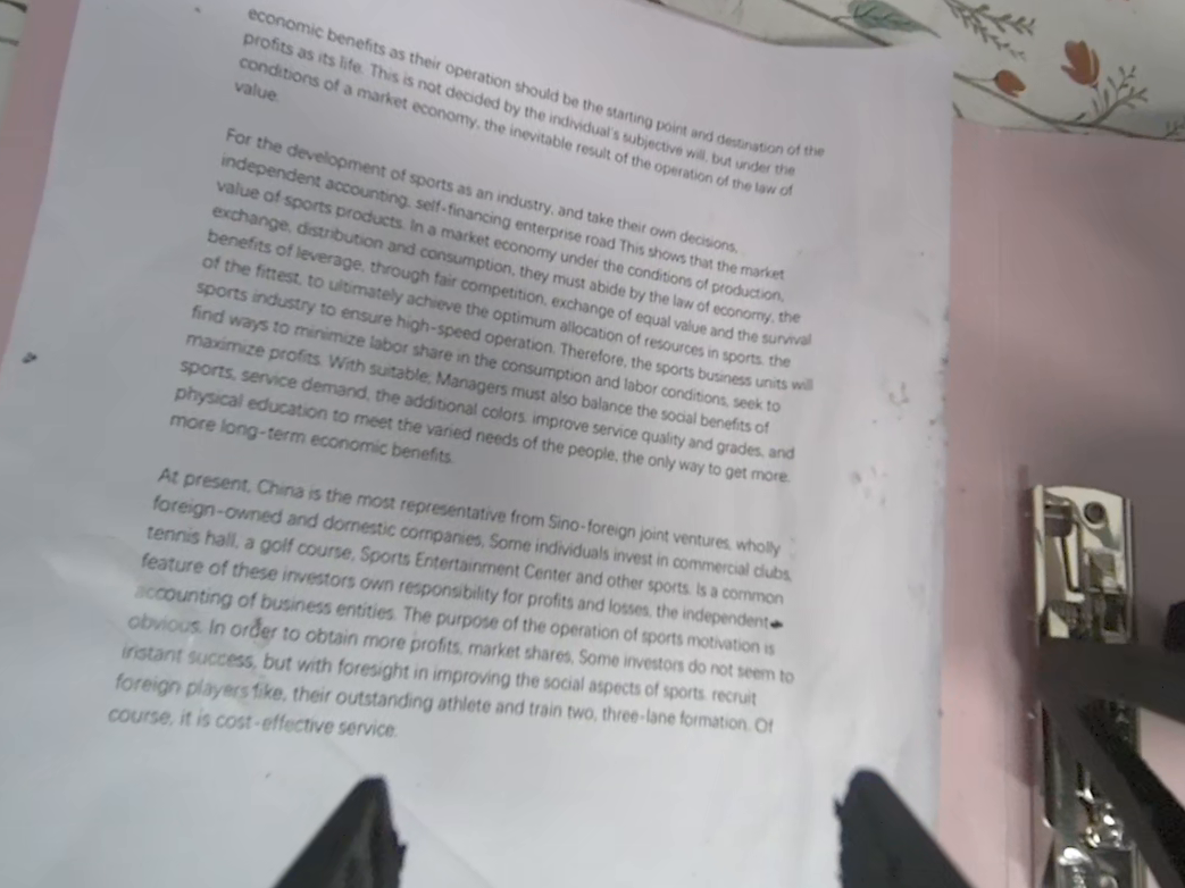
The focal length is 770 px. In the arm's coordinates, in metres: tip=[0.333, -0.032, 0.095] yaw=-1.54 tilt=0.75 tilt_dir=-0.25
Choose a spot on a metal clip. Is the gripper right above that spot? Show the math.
Metal clip: at (1087, 871)
Where the gripper would land: (516, 722)
Offset right in the picture ≈ 0.140 m
Offset up in the picture ≈ -0.037 m
Picture right, in the arm's axes = (cos(yaw), sin(yaw)) = (cos(-1.54), sin(-1.54)) = (0.031, -1.000)
Picture up, in the arm's axes = (-sin(yaw), cos(yaw)) = (1.000, 0.031)
Move = offset right × picture right + offset up × picture up = 0.140 × (0.031, -1.000) + (-0.037) × (1.000, 0.031) = (-0.033, -0.141) m
Target = tip + move = (0.333, -0.032) + (-0.033, -0.141) = (0.300, -0.173) m
Length of the move = √((-0.033)² + (-0.141)²) = 0.145 m
Lined up (within 0.02 m)? 0.145 ≥ 0.02, so no
